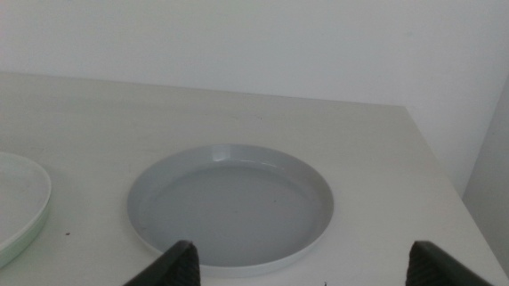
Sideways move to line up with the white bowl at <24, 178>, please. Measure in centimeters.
left by 26.5
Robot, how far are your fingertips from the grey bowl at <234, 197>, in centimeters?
29.3
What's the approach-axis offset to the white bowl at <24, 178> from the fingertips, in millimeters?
267
